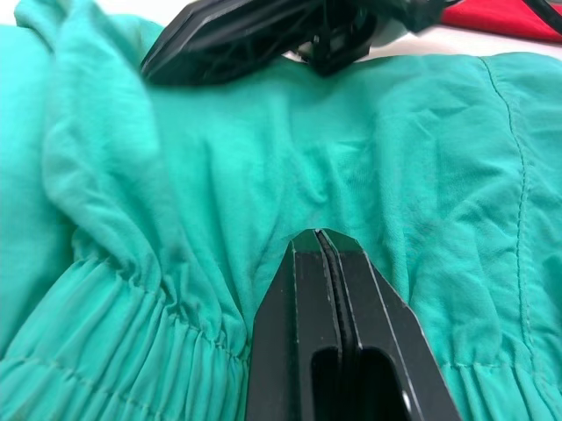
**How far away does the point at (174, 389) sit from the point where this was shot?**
6.9 centimetres

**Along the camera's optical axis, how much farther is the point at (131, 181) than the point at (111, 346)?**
2.0 centimetres

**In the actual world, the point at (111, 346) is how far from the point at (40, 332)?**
1.3 centimetres

